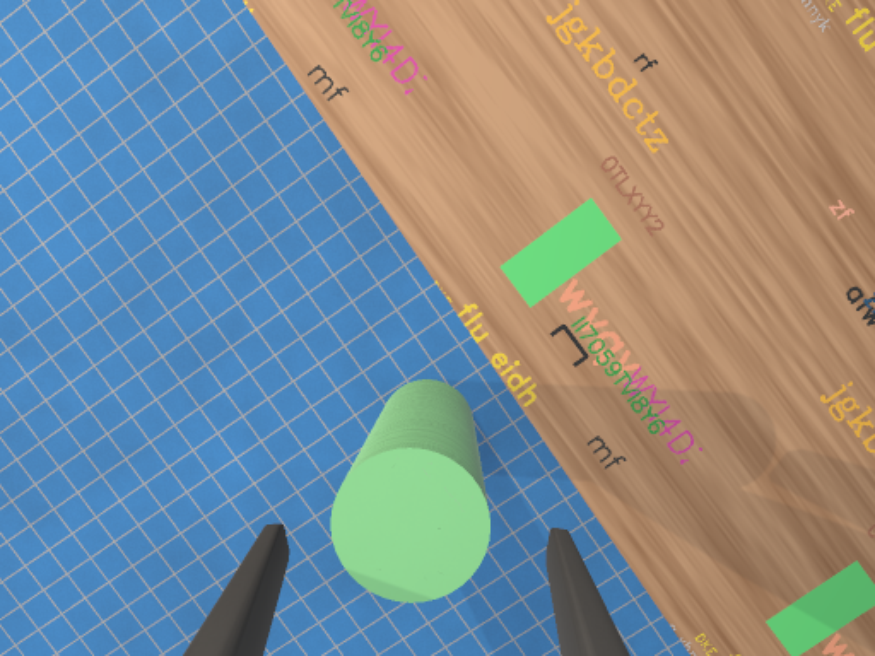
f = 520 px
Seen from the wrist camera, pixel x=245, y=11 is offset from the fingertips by 6.7 centimetres to the left.
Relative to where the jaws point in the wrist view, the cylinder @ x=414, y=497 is 1.7 centimetres up.
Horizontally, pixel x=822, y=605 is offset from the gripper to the right.
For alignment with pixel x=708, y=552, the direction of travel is right.
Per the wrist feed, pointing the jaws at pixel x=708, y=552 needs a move down.
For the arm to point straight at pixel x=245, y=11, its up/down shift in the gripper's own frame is 11.0 centimetres up.
